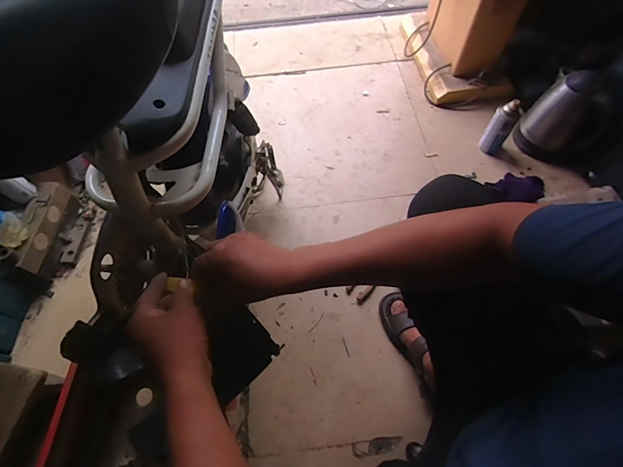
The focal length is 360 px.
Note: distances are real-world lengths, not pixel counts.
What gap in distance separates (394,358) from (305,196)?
505 millimetres

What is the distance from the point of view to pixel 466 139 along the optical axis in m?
1.179

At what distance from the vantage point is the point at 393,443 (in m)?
0.752

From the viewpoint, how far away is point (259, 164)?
0.867 metres

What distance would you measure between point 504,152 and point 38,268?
4.407ft

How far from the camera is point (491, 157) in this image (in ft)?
3.678

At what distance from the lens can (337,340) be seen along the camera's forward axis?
2.792 feet

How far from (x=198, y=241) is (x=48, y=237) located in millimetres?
510

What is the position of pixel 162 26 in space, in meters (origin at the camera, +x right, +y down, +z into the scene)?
(-0.134, -0.187, 0.321)

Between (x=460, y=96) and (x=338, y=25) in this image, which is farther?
(x=338, y=25)

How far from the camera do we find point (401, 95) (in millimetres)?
1255

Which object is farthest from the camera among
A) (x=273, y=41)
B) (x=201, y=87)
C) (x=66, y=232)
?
(x=273, y=41)

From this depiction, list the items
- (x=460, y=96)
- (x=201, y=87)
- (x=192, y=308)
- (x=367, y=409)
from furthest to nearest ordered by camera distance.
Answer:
(x=460, y=96)
(x=367, y=409)
(x=201, y=87)
(x=192, y=308)

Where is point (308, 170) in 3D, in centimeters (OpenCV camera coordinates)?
(-0.8, -19.3, 109.0)

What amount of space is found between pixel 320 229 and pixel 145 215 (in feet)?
1.821

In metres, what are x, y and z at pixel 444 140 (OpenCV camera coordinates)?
(0.437, -0.303, 1.164)

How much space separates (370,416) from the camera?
2.539ft

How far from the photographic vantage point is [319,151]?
1.123 m

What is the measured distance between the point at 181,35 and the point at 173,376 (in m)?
0.417

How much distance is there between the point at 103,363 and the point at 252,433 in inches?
15.61

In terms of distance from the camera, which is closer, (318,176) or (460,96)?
(318,176)

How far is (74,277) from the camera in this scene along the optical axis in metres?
0.934
